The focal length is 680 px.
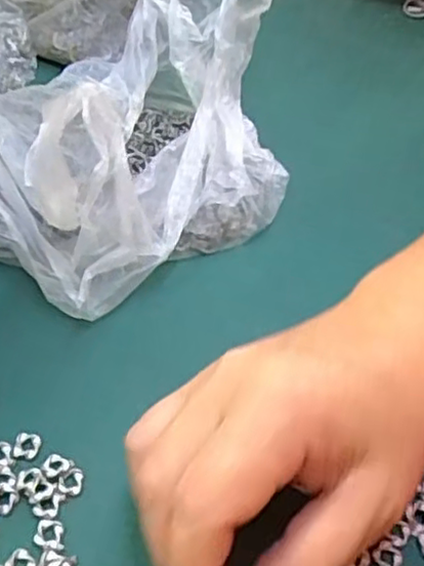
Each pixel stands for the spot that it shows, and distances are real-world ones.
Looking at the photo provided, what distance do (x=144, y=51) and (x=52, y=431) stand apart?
0.682ft

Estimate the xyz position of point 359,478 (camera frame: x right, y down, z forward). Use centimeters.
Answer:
(4.5, 6.0, 22.6)

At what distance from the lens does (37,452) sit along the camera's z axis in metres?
0.28

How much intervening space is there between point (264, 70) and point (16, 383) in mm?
267

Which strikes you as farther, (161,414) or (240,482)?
(161,414)

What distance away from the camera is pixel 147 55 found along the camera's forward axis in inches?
14.46

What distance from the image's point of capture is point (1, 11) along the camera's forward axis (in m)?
0.40

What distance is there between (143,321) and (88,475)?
7.5 cm

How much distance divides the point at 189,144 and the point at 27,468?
0.16 m

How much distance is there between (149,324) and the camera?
0.32 m

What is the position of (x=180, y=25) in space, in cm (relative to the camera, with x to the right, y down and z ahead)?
(-1.7, -14.3, 36.8)

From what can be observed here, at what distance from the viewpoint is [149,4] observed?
0.37 m

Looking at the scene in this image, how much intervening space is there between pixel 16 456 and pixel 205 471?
0.10m

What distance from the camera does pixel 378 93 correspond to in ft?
1.45

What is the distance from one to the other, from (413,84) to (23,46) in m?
0.26

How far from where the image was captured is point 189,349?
0.32 meters

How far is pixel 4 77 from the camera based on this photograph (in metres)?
0.39

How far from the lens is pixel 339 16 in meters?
0.49

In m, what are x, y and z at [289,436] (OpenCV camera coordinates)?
(0.022, 0.044, 0.212)
